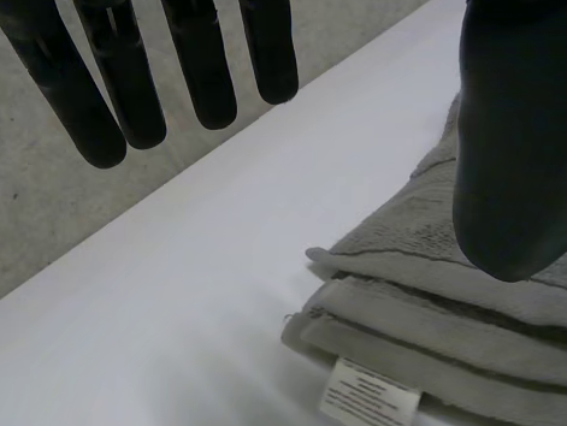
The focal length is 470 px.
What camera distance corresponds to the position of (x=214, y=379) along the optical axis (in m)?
0.282

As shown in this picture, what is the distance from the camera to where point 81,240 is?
64.0 cm

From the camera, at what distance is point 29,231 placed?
605mm

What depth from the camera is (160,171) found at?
0.684 meters

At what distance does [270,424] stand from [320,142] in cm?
35.5

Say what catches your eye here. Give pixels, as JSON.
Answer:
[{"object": "small white label", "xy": [370, 403]}]

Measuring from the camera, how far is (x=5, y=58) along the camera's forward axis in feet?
1.830

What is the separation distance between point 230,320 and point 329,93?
1.469 feet

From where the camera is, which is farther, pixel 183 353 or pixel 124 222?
pixel 124 222

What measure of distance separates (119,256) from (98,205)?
0.511ft

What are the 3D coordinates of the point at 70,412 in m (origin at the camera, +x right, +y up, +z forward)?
(-0.146, -0.137, 0.316)

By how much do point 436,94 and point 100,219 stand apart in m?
0.462

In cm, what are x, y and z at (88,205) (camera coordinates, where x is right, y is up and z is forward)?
(-27.0, 1.1, 63.9)

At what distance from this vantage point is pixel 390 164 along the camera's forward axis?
16.50 inches

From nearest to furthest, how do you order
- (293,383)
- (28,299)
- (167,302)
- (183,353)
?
(293,383)
(183,353)
(167,302)
(28,299)

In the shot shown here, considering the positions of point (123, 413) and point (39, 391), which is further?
point (39, 391)

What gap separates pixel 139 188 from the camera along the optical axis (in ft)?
2.203

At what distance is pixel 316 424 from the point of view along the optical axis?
232mm
